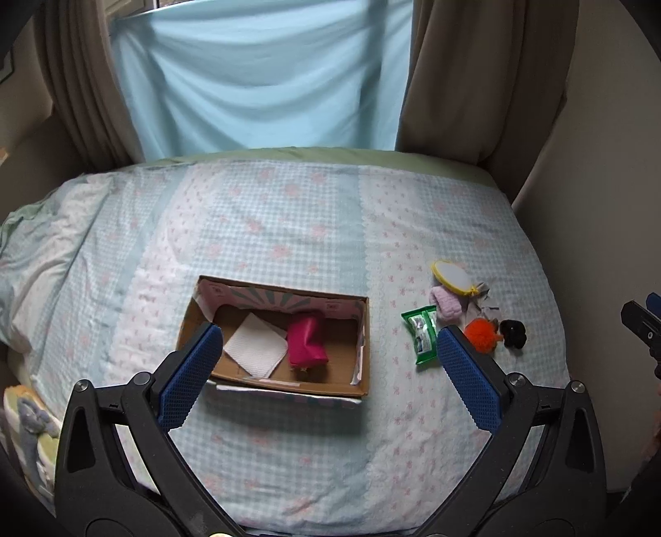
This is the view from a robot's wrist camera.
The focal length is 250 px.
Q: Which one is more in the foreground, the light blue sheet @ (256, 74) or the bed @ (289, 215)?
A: The bed is in front.
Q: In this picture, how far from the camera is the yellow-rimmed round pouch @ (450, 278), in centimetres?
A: Close to 50.5 centimetres.
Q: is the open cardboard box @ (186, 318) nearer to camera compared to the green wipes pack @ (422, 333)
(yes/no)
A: yes
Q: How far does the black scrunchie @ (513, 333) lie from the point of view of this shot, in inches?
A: That's 17.1 inches.
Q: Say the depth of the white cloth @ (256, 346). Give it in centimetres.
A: About 45.3 centimetres from the camera.
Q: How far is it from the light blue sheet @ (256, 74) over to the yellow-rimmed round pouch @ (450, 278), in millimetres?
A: About 967 millimetres, straight-line.
